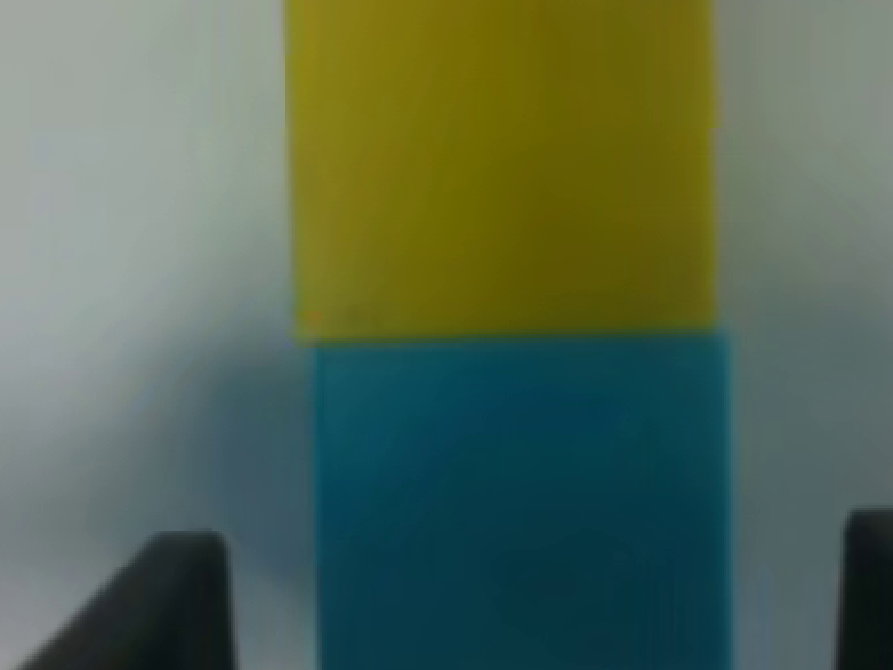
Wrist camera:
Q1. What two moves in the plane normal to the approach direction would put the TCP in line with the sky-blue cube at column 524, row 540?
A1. right: 0.2 centimetres / up: 0.0 centimetres

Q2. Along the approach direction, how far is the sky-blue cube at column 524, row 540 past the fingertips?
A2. 0.7 centimetres

